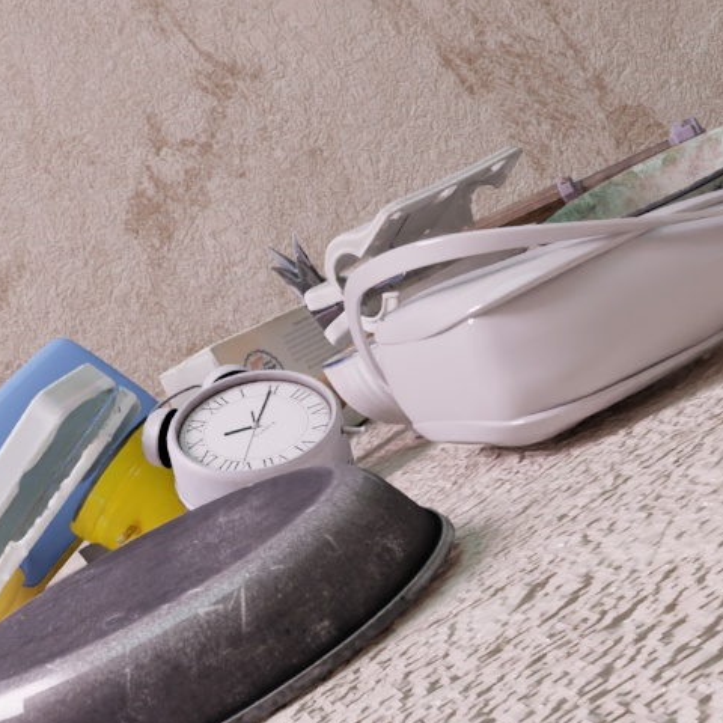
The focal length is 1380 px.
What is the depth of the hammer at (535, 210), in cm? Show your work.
Opposite edges: (308, 312), (690, 118)
Real span parallel to the image plane ≈ 31.3 cm
Span in the image = √((690 − 308)² + (312 − 118)²) = 428 px
Distance = focal length × real span / span in the image = 1380 × 31.3 / 428 = 100.9 cm
